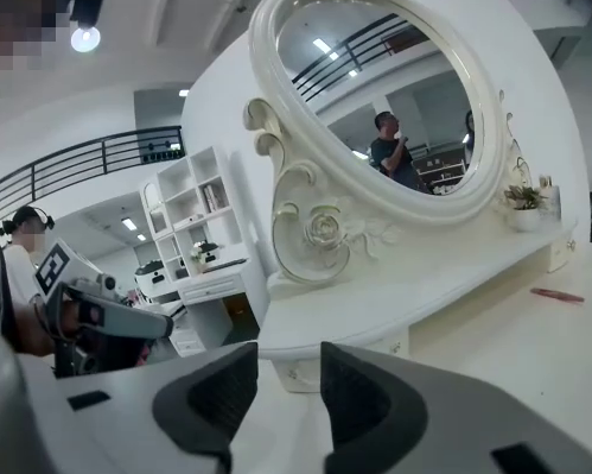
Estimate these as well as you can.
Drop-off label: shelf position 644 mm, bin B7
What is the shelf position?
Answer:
644 mm
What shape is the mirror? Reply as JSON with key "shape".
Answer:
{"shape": "oval"}
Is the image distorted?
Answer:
Yes, wide-angle fisheye distortion
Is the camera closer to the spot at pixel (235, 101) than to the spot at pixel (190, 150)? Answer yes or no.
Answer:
Yes
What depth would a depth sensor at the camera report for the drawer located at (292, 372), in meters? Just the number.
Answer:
0.17
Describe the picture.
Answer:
A black-fingered gripper faces a white vanity with an ornate mirror reflecting a person, with white shelves and a person wearing headphones off to the left.
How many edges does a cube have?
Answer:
12 edges
